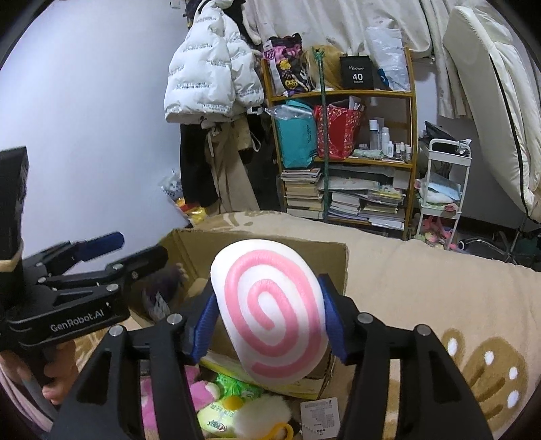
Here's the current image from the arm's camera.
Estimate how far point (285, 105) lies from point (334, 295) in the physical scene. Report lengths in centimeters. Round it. 96 cm
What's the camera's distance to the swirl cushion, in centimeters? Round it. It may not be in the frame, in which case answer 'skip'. 9 cm
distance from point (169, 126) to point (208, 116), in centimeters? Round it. 41 cm
